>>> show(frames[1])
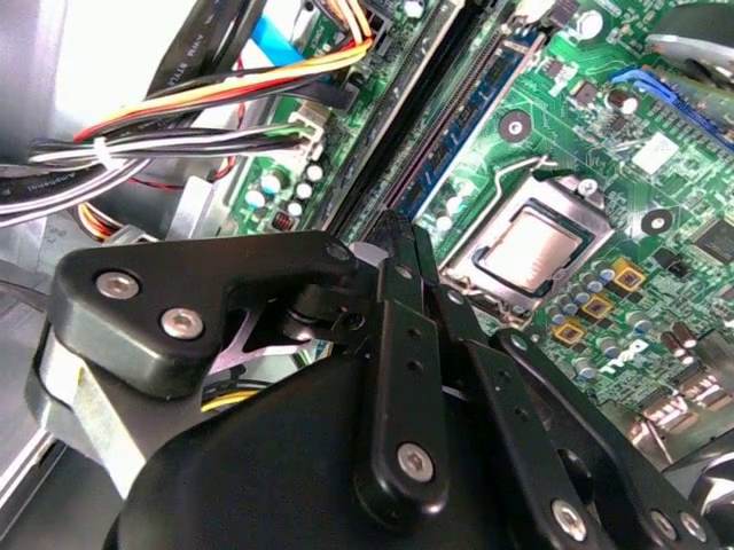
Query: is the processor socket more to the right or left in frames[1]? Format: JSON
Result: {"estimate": "right"}
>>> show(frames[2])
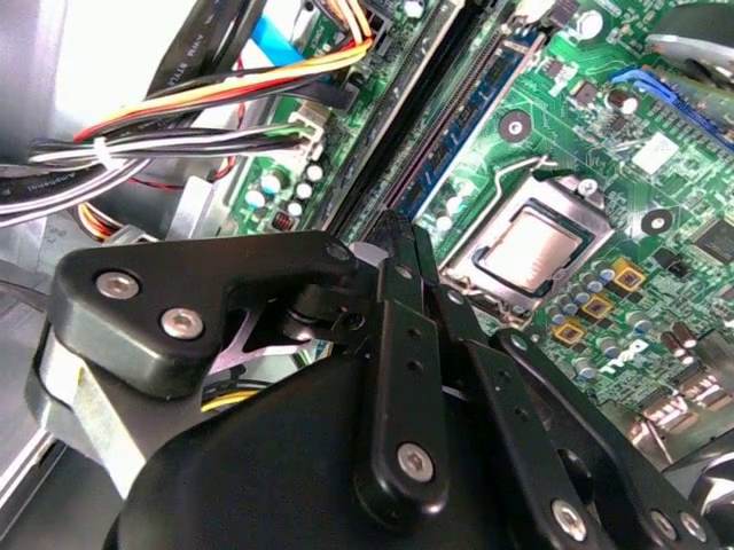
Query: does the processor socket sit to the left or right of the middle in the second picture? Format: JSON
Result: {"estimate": "right"}
